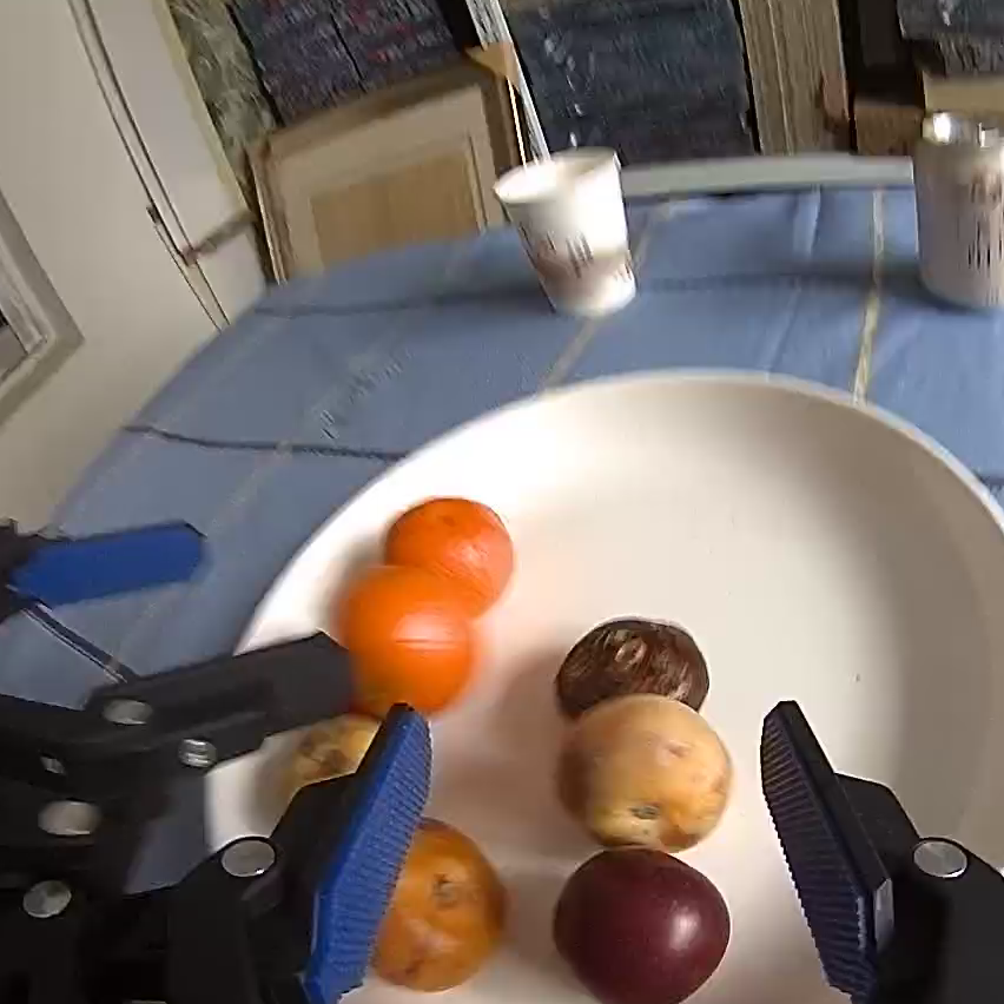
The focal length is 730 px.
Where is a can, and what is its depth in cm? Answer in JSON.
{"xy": [977, 174], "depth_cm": 27.0}
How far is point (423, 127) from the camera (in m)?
1.133
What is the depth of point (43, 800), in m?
0.078
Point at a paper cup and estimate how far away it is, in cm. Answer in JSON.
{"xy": [565, 206], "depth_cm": 36.1}
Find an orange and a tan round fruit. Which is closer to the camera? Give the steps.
Orange: pixel (453, 536), depth ≈ 23.0 cm
Tan round fruit: pixel (642, 775), depth ≈ 15.7 cm
Depths: 15.7 < 23.0
Answer: tan round fruit
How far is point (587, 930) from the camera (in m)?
0.137
